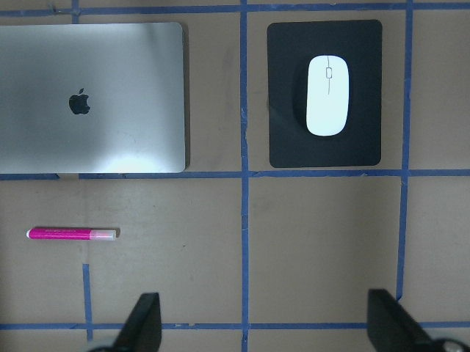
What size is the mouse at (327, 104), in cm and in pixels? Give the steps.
True span ≈ 11.2 cm
Edge pixels: (326, 136), (329, 55)
Apparent span = √((329 - 326)² + (136 - 55)²) = 81 px
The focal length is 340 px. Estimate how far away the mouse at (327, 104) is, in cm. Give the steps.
Distance from the camera = focal length × true span / apparent span = 340 × 11.2 / 81 = 47.0 cm
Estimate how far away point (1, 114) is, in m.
0.501
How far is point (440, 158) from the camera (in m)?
0.508
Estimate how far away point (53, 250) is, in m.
0.529
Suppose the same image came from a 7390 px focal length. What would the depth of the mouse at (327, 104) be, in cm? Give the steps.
Distance from the camera = focal length × true span / apparent span = 7390 × 11.2 / 81 = 1021.8 cm
